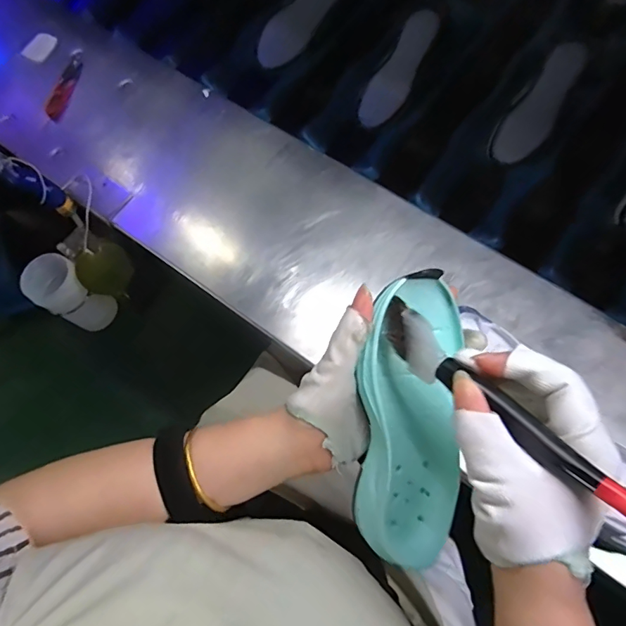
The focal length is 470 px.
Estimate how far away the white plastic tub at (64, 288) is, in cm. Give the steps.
Edges: (25, 267), (114, 319)
Physical size across the view ~ 14.8 cm
Size in the image = sqrt((114 - 25)**2 + (319 - 267)**2) = 103 px
Depth = focal length * physical size / size in the image = 470 * 14.8 / 103 = 67.5 cm
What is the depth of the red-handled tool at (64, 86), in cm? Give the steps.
Edges: (82, 51), (49, 118)
Physical size across the view ~ 10.7 cm
Size in the image = sqrt((82 - 49)**2 + (118 - 51)**2) = 75 px
Depth = focal length * physical size / size in the image = 470 * 10.7 / 75 = 67.1 cm
